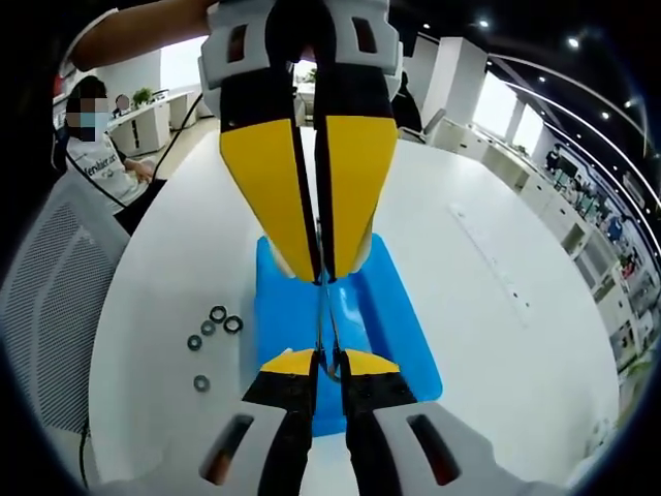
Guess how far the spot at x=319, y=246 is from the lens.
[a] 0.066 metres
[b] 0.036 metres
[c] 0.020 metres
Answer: a
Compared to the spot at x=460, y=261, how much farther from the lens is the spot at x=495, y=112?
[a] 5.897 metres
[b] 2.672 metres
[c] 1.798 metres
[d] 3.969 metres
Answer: b
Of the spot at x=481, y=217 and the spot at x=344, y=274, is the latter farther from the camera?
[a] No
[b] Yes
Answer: a
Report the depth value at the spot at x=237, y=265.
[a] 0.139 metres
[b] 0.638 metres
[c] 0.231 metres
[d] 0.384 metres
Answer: c
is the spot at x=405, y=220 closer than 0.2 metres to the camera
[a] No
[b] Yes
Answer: a
